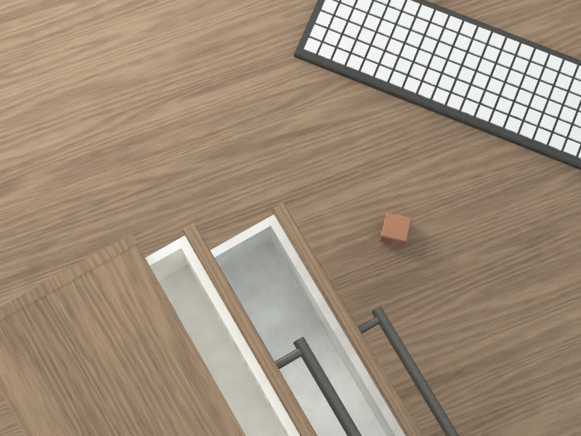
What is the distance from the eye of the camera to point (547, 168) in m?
1.528

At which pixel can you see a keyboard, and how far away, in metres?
(453,69), 1.540 metres

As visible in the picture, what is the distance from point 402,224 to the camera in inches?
58.28

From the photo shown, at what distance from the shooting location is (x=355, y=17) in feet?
5.103

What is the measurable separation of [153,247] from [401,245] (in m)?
0.299

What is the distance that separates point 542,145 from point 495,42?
0.143 meters

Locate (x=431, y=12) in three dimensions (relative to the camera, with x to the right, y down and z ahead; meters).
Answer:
(0.177, -0.256, 1.557)

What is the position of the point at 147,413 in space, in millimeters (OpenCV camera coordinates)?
(-118, 162, 1028)

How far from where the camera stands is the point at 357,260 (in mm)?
1501

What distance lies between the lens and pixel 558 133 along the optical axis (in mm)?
1521

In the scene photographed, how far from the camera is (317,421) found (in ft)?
4.048

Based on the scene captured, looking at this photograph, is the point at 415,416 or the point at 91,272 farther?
the point at 415,416

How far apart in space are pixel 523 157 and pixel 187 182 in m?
0.415

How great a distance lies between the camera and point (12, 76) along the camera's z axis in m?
1.555

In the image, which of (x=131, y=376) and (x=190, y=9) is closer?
(x=131, y=376)

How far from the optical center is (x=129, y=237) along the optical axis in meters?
1.062

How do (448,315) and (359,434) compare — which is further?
(448,315)

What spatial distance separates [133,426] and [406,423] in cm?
26.4
